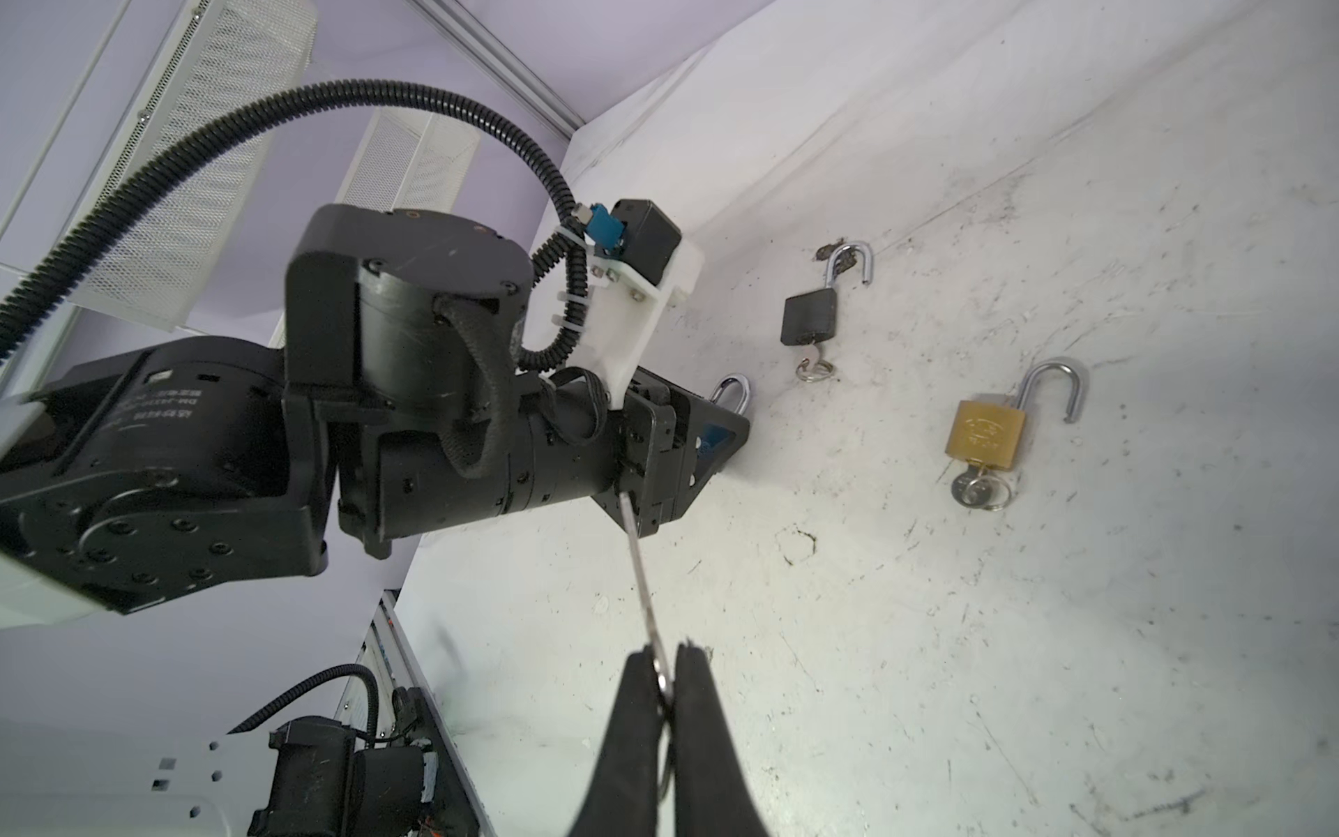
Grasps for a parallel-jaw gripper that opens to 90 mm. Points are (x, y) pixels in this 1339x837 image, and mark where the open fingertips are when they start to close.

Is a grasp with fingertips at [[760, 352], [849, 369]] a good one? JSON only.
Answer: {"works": false, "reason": "slips"}

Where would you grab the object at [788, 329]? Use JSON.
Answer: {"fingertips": [[765, 310], [877, 322]]}

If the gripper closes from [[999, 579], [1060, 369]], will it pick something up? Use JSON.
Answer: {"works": false, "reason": "slips"}

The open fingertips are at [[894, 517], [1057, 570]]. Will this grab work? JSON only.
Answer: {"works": false, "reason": "misses"}

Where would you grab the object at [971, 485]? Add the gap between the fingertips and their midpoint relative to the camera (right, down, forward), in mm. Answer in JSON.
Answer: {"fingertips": [[924, 446], [1049, 475]], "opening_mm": 48, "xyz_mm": [140, 22, 205]}

